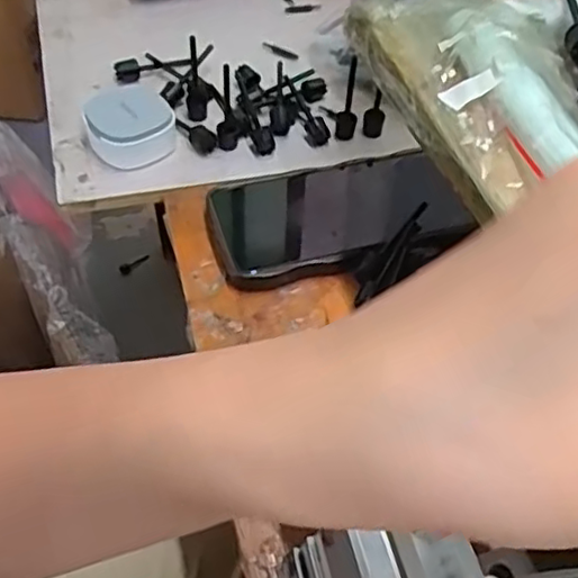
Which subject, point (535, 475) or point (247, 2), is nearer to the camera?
point (535, 475)

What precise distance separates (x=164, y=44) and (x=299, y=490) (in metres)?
0.47

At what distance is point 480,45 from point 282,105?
0.21 m

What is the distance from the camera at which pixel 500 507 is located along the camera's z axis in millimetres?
124

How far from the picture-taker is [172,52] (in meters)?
0.53

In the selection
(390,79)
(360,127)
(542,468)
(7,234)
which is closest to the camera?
(542,468)

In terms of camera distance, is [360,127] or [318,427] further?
[360,127]

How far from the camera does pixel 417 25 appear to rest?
32.7 centimetres

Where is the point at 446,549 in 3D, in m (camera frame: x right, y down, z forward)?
(0.052, 0.085, 0.228)

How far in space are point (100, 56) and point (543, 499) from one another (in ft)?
1.60

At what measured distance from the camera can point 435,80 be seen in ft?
0.99

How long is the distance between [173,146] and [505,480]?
38.9 centimetres

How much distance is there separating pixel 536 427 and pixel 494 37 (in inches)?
9.29

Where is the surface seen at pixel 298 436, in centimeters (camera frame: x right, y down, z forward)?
(0.2, 2.9, 13.6)

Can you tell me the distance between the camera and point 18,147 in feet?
3.44

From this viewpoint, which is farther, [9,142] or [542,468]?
[9,142]

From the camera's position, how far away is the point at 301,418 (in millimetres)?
137

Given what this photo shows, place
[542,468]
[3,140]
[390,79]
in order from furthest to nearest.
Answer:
[3,140] → [390,79] → [542,468]

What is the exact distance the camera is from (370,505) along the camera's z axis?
0.13 m

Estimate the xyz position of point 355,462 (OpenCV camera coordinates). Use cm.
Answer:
(1.2, 3.2, 12.9)

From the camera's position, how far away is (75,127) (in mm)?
473

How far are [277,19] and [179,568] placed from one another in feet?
1.40

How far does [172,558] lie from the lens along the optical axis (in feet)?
1.50
